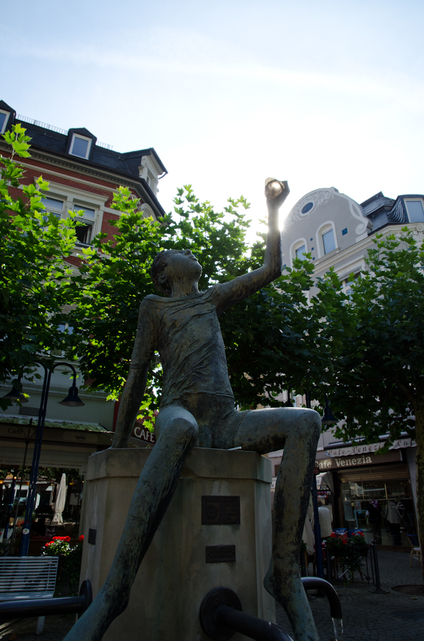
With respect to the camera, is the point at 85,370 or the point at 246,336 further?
the point at 85,370

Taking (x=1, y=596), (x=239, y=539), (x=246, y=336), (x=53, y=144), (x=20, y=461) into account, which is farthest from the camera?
(x=53, y=144)

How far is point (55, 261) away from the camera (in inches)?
346

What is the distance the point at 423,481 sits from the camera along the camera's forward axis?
895 cm

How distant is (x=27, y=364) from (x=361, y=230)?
58.7 feet

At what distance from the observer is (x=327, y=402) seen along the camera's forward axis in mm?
10383

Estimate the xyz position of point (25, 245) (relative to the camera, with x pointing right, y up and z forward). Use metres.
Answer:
(-3.43, 1.39, 7.93)

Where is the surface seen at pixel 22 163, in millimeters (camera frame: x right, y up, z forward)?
(-7773, 6441, 17609)

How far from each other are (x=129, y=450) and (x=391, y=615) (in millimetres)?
7327

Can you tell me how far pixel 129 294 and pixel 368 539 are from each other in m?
15.4

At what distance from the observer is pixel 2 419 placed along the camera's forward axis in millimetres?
12930

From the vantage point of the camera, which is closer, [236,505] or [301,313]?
[236,505]

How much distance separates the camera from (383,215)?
21.3m

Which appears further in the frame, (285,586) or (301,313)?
(301,313)

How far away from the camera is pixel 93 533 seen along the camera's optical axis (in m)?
2.24

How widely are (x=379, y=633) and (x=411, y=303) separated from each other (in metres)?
6.35

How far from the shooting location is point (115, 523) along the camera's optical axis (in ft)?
6.77

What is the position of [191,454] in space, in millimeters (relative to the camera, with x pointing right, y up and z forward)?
(-100, -636, 2049)

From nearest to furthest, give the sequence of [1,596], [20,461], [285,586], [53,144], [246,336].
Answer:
[285,586], [1,596], [246,336], [20,461], [53,144]

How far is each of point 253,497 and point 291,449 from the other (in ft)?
1.37

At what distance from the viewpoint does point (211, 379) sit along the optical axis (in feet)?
7.61

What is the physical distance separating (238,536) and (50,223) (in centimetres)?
771

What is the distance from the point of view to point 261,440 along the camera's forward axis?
2.09 m
